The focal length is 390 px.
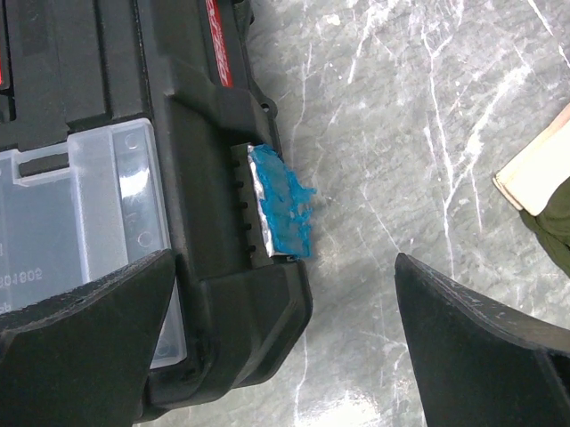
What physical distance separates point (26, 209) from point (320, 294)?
0.244 m

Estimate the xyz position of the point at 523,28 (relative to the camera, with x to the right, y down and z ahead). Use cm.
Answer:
(23.0, -17.8, 35.9)

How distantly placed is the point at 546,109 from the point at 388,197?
168mm

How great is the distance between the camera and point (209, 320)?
0.500 feet

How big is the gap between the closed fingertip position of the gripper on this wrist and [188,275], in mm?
39

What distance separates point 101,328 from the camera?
9.7 centimetres

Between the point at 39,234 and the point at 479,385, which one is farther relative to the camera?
the point at 39,234

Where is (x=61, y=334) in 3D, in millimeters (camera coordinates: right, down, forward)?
(-46, 25, 81)

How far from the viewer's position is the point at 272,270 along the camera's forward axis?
198 mm

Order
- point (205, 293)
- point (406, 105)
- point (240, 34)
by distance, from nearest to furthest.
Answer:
point (205, 293) < point (240, 34) < point (406, 105)

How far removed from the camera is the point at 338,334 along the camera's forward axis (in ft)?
1.120

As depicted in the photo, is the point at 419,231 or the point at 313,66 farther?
the point at 313,66

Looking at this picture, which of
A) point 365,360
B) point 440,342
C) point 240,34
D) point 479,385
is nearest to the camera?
point 479,385

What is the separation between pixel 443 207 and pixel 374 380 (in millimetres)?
166

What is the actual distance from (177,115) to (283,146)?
20.9 cm

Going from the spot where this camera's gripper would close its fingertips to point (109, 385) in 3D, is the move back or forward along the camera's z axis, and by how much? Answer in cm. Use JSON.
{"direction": "back", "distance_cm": 4.8}

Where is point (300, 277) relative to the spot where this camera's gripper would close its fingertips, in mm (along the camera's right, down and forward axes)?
(10, 21, 84)

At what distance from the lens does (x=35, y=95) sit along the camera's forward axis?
0.174 meters

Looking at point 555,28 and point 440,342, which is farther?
point 555,28

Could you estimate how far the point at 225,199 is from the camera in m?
0.198

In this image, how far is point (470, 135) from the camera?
351mm

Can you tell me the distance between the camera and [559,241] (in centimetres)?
32.0

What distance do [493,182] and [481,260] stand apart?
71mm

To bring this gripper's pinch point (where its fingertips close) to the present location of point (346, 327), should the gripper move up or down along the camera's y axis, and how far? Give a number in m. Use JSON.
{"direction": "down", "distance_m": 0.084}

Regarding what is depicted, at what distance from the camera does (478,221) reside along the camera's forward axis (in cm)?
33.9

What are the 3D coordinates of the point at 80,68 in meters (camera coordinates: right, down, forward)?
(-0.089, -0.063, 0.170)

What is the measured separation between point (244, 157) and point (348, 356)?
21.0 cm
